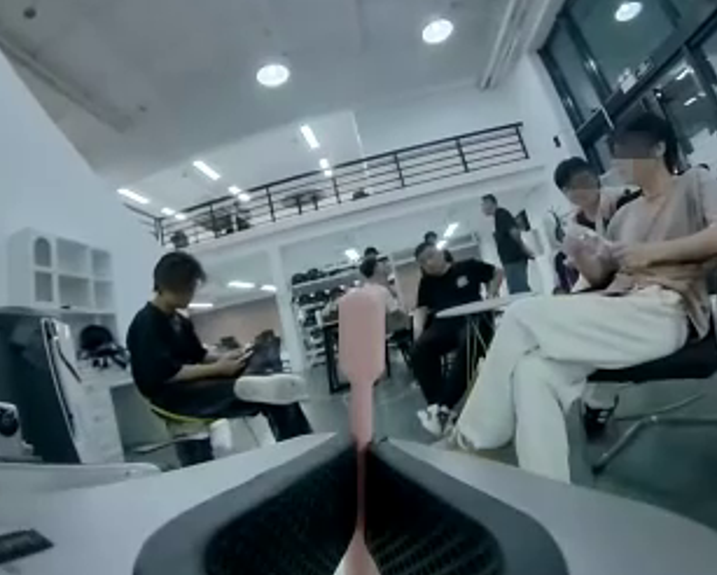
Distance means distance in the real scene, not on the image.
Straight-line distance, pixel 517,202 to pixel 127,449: 22.8 feet.
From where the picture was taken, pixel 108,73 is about 15.3 feet away.
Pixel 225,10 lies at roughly 13.8 feet from the camera.
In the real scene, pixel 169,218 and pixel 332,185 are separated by 11.1 feet, point to point.
